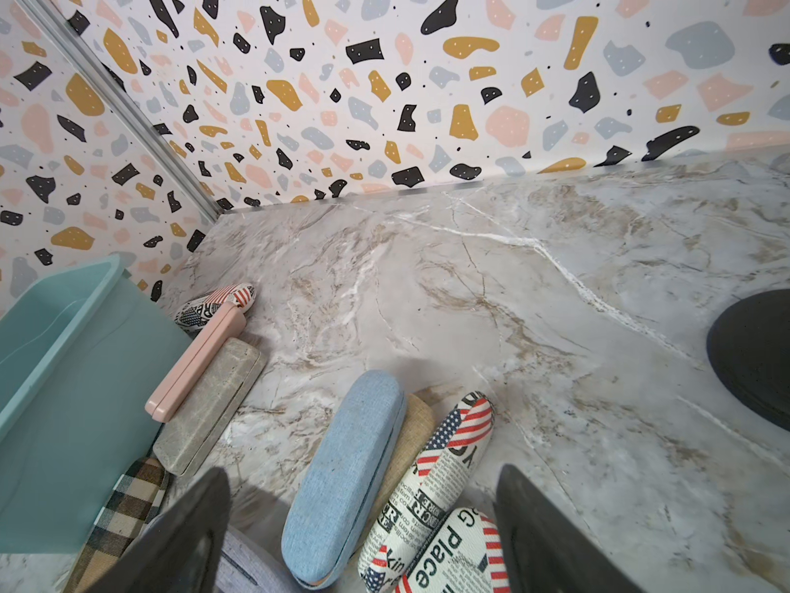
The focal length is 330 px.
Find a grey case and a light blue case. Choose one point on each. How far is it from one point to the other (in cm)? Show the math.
Grey case: at (189, 435), depth ≈ 39.3 cm
Light blue case: at (328, 515), depth ≈ 25.0 cm
Offset across the image ≈ 17.8 cm
Depth offset = 39.3 − 25.0 = 14.3 cm
Straight-line distance = √(offset across the image² + depth offset²) = √(17.8² + 14.3²) = 22.8 cm
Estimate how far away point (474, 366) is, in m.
0.343
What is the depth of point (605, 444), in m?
0.264
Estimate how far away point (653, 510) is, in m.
0.232
